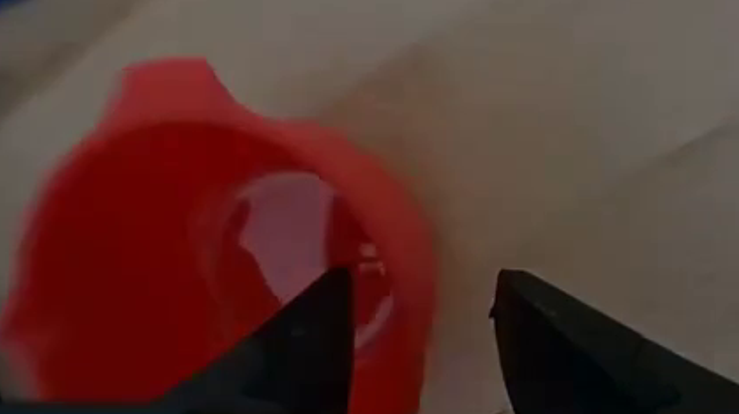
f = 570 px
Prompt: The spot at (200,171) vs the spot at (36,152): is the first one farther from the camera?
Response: No.

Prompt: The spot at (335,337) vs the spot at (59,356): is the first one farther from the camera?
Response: No.

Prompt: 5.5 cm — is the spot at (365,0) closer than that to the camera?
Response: No.

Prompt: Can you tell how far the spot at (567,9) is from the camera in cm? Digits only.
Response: 11.6

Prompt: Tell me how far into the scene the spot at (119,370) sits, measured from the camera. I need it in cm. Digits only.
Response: 12.2

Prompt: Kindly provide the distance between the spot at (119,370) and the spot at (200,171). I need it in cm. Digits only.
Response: 4.6

